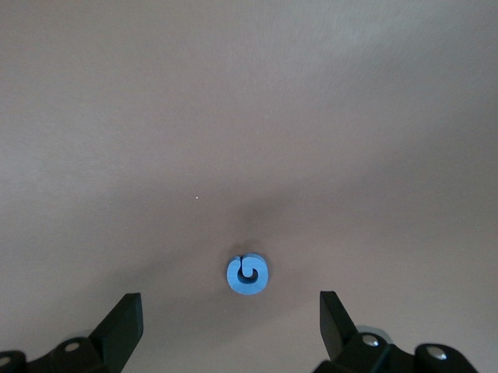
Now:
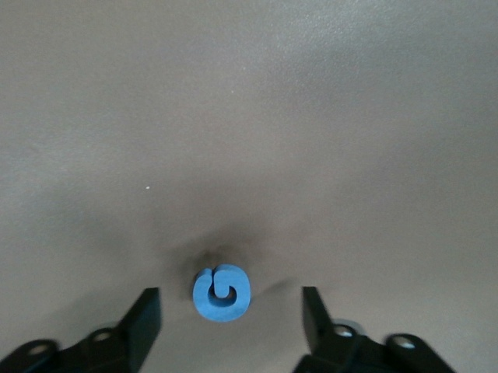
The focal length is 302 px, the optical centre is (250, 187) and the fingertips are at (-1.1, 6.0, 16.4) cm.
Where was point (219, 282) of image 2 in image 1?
[245, 265]
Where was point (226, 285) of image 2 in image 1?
[251, 268]
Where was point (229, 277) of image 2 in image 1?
[252, 262]
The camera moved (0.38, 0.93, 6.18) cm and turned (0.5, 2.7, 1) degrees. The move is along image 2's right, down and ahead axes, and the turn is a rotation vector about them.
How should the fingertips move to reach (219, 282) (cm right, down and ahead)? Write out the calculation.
Same point in image 1: (245, 265)
Lens distortion: small
Corrected for the turn = (245, 265) rotated by (-0.5, -2.7, -1) degrees = (232, 268)
Shift in y = 268 - 282 = -14 px
Pixels from centre = 268 - 187 = 81 px
Depth = (focal length · move down - pixels from centre · move ahead) / shift = (302 · 0.93 - 81 · 6.18) / (-14) = (280.86 - 500.58) / (-14) = -219.72 / (-14) = 15.7 cm
Right of the camera = (x - centre x) · depth / focal length = (219 - 250) · 15.7 / 302 = -1.6 cm
Down from the camera = (y - centre y) · depth / focal length = (282 - 187) · 15.7 / 302 = 4.9 cm
From the fingertips = (right, down, depth) - fingertips = (-1.6, 4.9, 15.7) - (-1.1, 6.0, 16.4) = (-0.5, -1.1, -0.7) cm
Between the fingers? maybe
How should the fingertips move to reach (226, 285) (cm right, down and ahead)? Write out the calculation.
Same point in image 1: (251, 268)
Lens distortion: small
Corrected for the turn = (251, 268) rotated by (-0.5, -2.7, -1) degrees = (238, 271)
Shift in y = 271 - 285 = -14 px
Pixels from centre = 271 - 187 = 84 px
Depth = (focal length · move down - pixels from centre · move ahead) / shift = (302 · 0.93 - 84 · 6.18) / (-14) = (280.86 - 519.12) / (-14) = -238.26 / (-14) = 17.0 cm
Right of the camera = (x - centre x) · depth / focal length = (226 - 250) · 17.0 / 302 = -1.4 cm
Down from the camera = (y - centre y) · depth / focal length = (285 - 187) · 17.0 / 302 = 5.5 cm
From the fingertips = (right, down, depth) - fingertips = (-1.4, 5.5, 17.0) - (-1.1, 6.0, 16.4) = (-0.3, -0.5, 0.6) cm
Between the fingers? maybe
